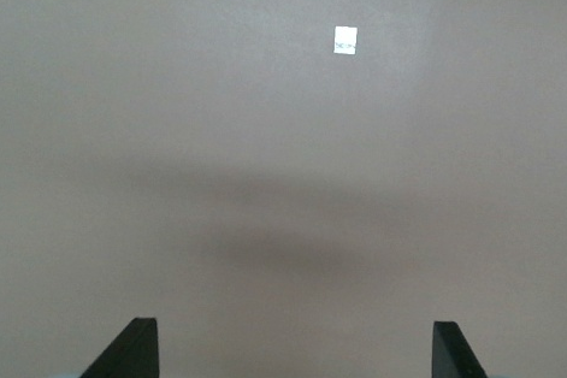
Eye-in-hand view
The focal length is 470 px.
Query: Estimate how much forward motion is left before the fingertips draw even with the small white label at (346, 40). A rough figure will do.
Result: ~38cm
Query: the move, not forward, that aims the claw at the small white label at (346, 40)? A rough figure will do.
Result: 3cm right, 16cm up
